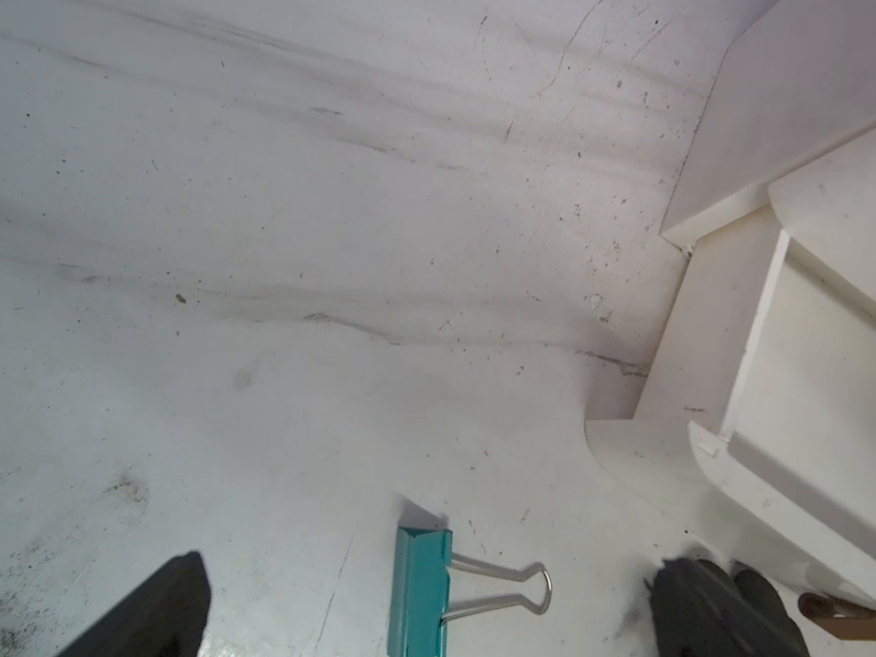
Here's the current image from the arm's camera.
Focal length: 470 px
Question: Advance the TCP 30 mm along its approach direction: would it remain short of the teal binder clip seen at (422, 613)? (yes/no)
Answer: Yes.

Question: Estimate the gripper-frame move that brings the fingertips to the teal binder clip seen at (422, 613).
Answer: 7 mm to the left / 116 mm down / 68 mm forward.

